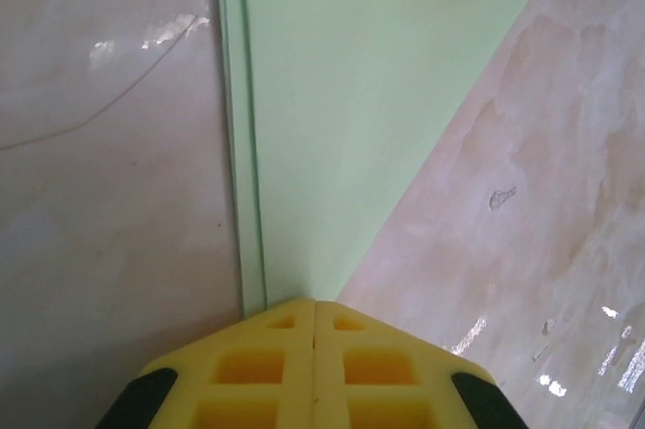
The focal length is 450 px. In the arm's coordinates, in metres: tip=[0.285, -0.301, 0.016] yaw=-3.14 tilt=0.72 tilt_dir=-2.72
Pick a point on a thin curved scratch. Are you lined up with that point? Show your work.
Thin curved scratch: pixel (69, 130)
Going straight down, the gripper lands at: (308, 319)
Error right in the image ≈ -0.043 m
Error up in the image ≈ 0.044 m
Image right, in the arm's axes = (cos(yaw), sin(yaw)) = (cos(-3.14), sin(-3.14)) = (-1.000, -0.002)
Image up, in the arm's axes = (-sin(yaw), cos(yaw)) = (0.002, -1.000)
Move = error right × image right + error up × image up = -0.043 × (-1.000, -0.002) + 0.044 × (0.002, -1.000) = (0.043, -0.044) m
Goal = tip + move = (0.285, -0.301) + (0.043, -0.044) = (0.328, -0.345) m
Distance to move = √(0.043² + (-0.044)²) = 0.062 m
Lined up (within 0.02 m)? 0.062 ≥ 0.02, so no
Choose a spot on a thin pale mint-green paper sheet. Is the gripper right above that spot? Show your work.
Thin pale mint-green paper sheet: pixel (382, 3)
Going straight down, the gripper lands at: (308, 319)
Error right in the image ≈ 0.018 m
Error up in the image ≈ 0.067 m
Image right, in the arm's axes = (cos(yaw), sin(yaw)) = (cos(-3.14), sin(-3.14)) = (-1.000, -0.002)
Image up, in the arm's axes = (-sin(yaw), cos(yaw)) = (0.002, -1.000)
Move = error right × image right + error up × image up = 0.018 × (-1.000, -0.002) + 0.067 × (0.002, -1.000) = (-0.018, -0.067) m
Goal = tip + move = (0.285, -0.301) + (-0.018, -0.067) = (0.267, -0.368) m
Distance to move = √((-0.018)² + (-0.067)²) = 0.069 m
Lined up (within 0.02 m)? 0.069 ≥ 0.02, so no
